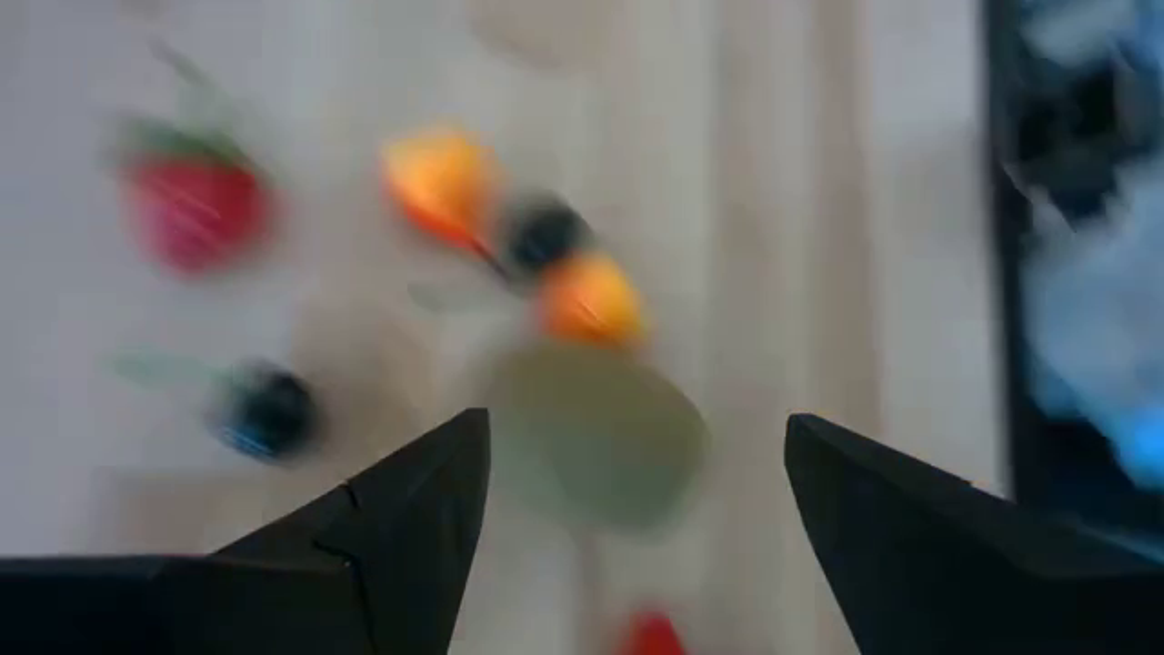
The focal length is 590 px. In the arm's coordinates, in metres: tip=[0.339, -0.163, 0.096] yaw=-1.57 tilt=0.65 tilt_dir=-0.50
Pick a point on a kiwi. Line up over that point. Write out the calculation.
Kiwi: pixel (597, 437)
Where the gripper would land: (579, 440)
Offset right in the picture ≈ 0.004 m
Offset up in the picture ≈ 0.001 m
Picture right, in the arm's axes = (cos(yaw), sin(yaw)) = (cos(-1.57), sin(-1.57)) = (0.001, -1.000)
Picture up, in the arm's axes = (-sin(yaw), cos(yaw)) = (1.000, 0.001)
Move = offset right × picture right + offset up × picture up = 0.004 × (0.001, -1.000) + 0.001 × (1.000, 0.001) = (0.001, -0.004) m
Target = tip + move = (0.339, -0.163) + (0.001, -0.004) = (0.340, -0.167) m
Distance to move = √(0.001² + (-0.004)²) = 0.004 m
Lined up to begin with (within 0.02 m)? 0.004 < 0.02, so yes
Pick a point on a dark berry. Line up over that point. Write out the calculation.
Dark berry: pixel (542, 231)
Where the gripper would land: (579, 440)
Offset right in the picture ≈ -0.004 m
Offset up in the picture ≈ 0.062 m
Picture right, in the arm's axes = (cos(yaw), sin(yaw)) = (cos(-1.57), sin(-1.57)) = (0.001, -1.000)
Picture up, in the arm's axes = (-sin(yaw), cos(yaw)) = (1.000, 0.001)
Move = offset right × picture right + offset up × picture up = -0.004 × (0.001, -1.000) + 0.062 × (1.000, 0.001) = (0.062, 0.004) m
Target = tip + move = (0.339, -0.163) + (0.062, 0.004) = (0.401, -0.159) m
Distance to move = √(0.062² + 0.004²) = 0.062 m
Lined up to begin with (within 0.02 m)? 0.062 ≥ 0.02, so no
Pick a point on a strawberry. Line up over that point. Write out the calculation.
Strawberry: pixel (191, 206)
Where the gripper would land: (579, 440)
Offset right in the picture ≈ -0.093 m
Offset up in the picture ≈ 0.056 m
Picture right, in the arm's axes = (cos(yaw), sin(yaw)) = (cos(-1.57), sin(-1.57)) = (0.001, -1.000)
Picture up, in the arm's axes = (-sin(yaw), cos(yaw)) = (1.000, 0.001)
Move = offset right × picture right + offset up × picture up = -0.093 × (0.001, -1.000) + 0.056 × (1.000, 0.001) = (0.056, 0.093) m
Target = tip + move = (0.339, -0.163) + (0.056, 0.093) = (0.395, -0.070) m
Distance to move = √(0.056² + 0.093²) = 0.109 m
Lined up to begin with (within 0.02 m)? 0.109 ≥ 0.02, so no
